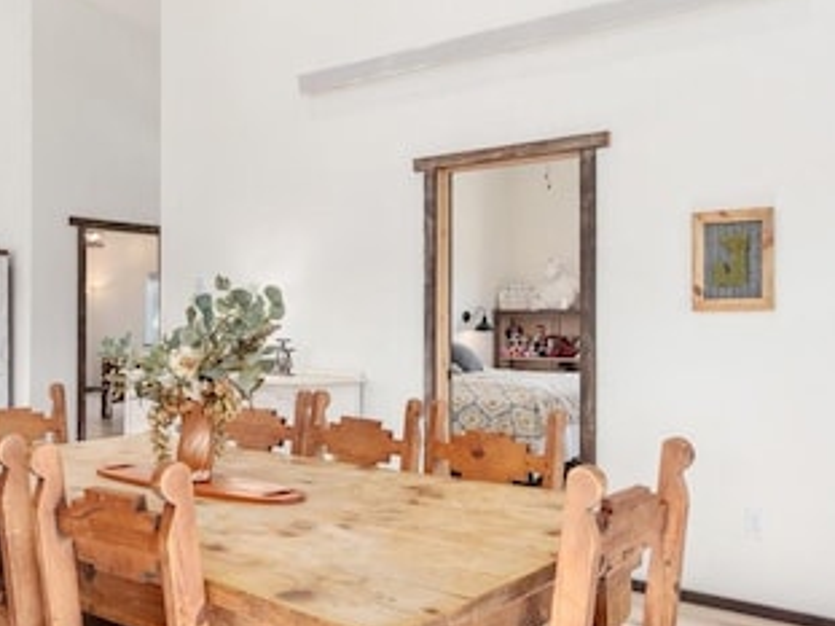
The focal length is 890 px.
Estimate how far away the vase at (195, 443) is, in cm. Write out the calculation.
Endpoints: (195, 404), (195, 482)
Physical span ≈ 20.3 cm
Span in pixels = 482 − 404 = 78 px
Distance from the camera = focal length × physical span / span in pixels = 890 × 20.3 / 78 = 231.6 cm
